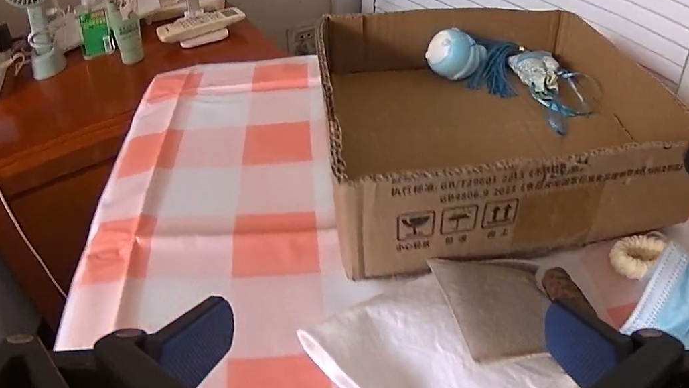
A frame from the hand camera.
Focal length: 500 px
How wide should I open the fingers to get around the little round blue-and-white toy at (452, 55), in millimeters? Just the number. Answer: 47
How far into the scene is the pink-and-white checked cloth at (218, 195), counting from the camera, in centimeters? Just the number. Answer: 33.3
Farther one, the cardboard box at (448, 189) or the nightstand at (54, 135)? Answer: nightstand
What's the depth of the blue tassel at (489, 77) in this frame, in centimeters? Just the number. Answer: 44.6
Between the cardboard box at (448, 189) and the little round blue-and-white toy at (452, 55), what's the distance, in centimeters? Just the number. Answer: 21.0
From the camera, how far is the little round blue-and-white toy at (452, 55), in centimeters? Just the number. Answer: 42.1
